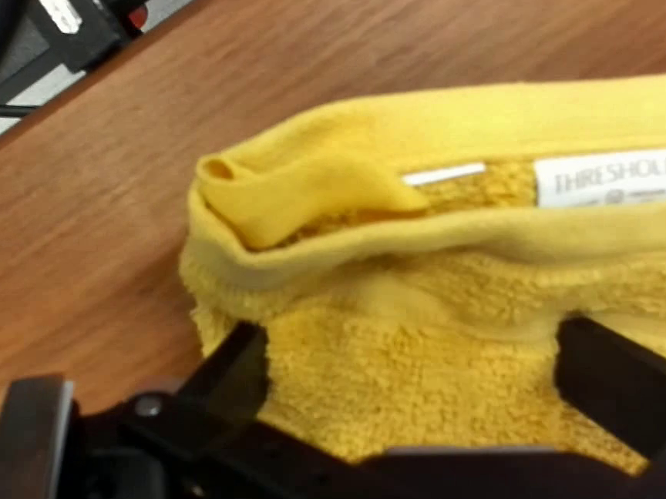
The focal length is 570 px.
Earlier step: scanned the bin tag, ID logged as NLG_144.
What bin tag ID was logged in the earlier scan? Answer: It was NLG_144.
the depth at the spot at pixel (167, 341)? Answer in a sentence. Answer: The depth is 167 mm.
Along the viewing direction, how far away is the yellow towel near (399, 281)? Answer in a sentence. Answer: The yellow towel near (399, 281) sits about 152 mm away.
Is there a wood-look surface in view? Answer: Yes, there is.
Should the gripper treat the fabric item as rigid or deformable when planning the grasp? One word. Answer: Deformable
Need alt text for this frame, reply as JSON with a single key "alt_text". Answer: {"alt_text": "Folded yellow terry cloth with a white label, seen between dark gripper fingers over a brown wood-grain surface"}
